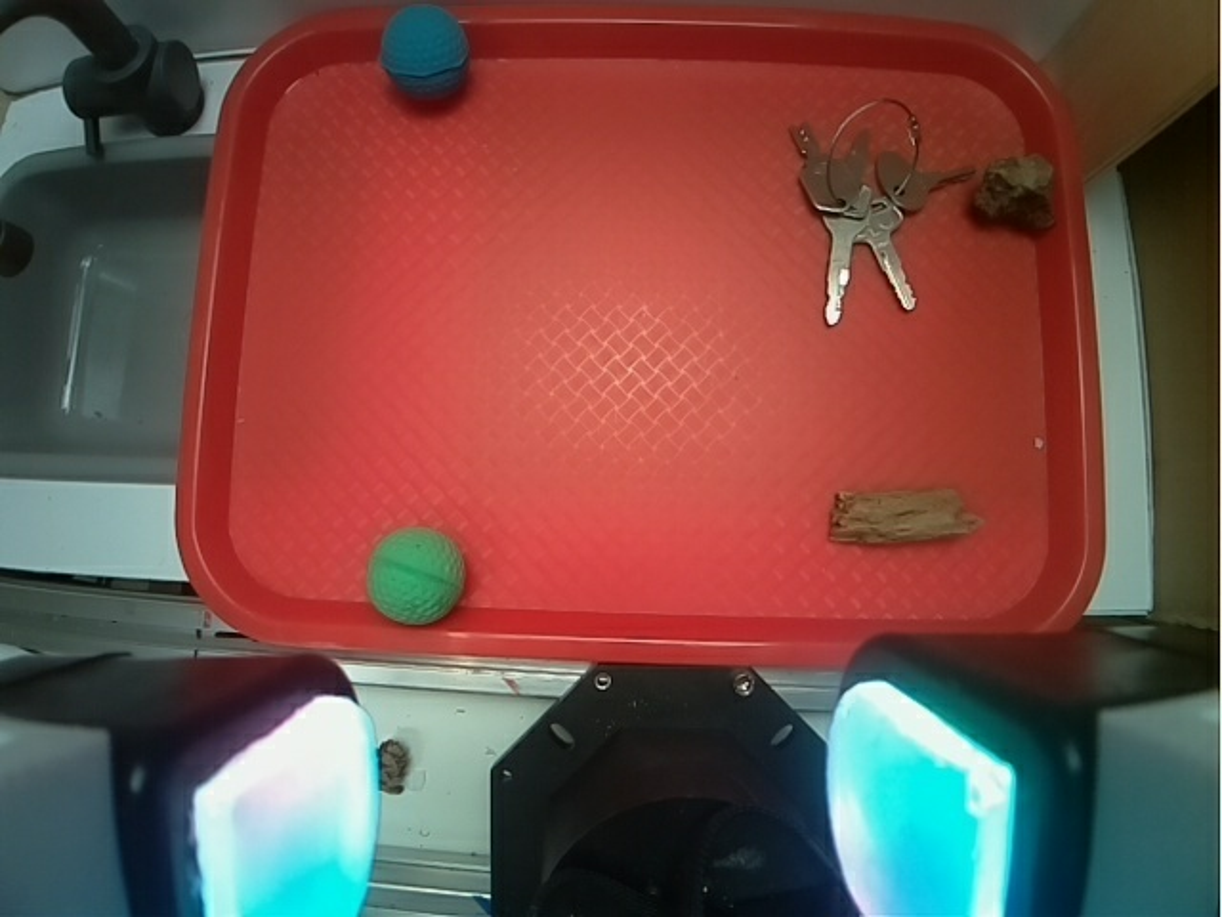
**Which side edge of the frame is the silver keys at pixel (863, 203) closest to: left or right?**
Right

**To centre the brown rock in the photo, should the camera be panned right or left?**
Right

